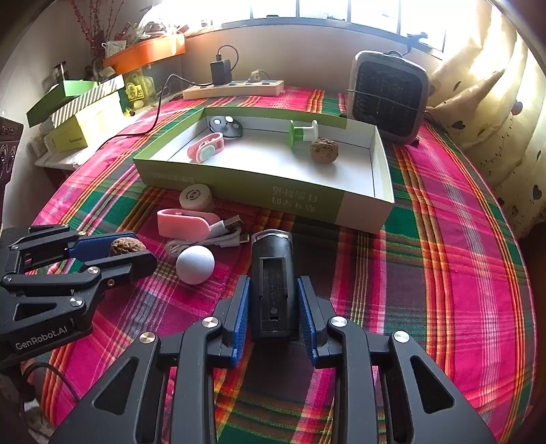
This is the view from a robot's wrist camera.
1. depth of the white ball @ (x=195, y=260)
4.7 inches.
2. Could a parallel gripper set to 2 inches close around the black cylinder @ (x=273, y=283)?
Yes.
